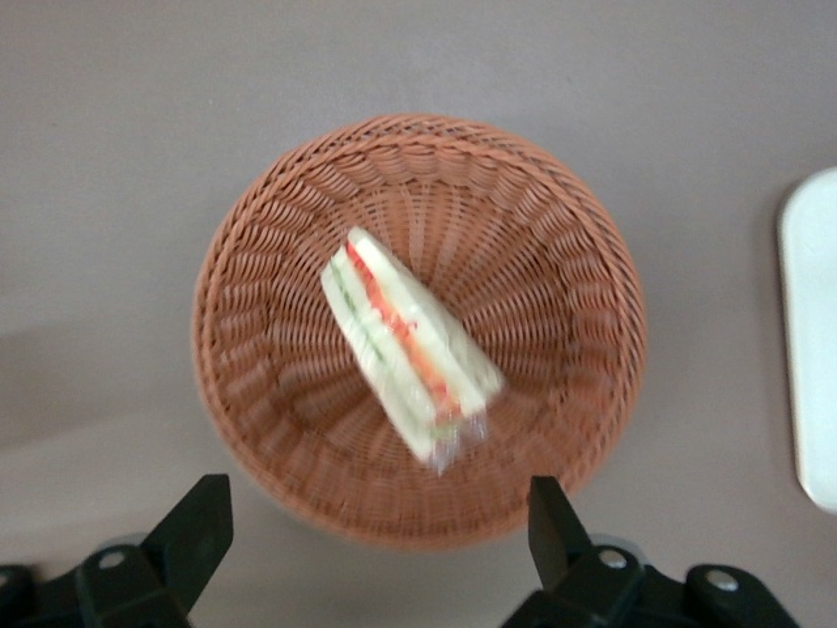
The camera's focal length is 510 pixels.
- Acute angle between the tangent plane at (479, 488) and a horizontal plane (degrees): 53
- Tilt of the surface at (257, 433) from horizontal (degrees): 60
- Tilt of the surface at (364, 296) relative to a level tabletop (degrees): 46
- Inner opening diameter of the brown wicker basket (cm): 27.2
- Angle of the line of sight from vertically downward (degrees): 13
